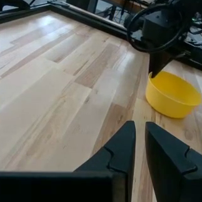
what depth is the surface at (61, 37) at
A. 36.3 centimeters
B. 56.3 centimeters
B
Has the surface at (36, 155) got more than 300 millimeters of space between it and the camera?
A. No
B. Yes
A
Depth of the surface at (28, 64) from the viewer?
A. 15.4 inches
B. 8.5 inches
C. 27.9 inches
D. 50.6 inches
A
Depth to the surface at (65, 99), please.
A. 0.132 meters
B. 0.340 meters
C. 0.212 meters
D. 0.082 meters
B
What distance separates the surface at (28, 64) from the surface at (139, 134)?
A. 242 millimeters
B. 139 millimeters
A
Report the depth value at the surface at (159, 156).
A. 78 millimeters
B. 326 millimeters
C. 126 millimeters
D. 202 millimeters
A
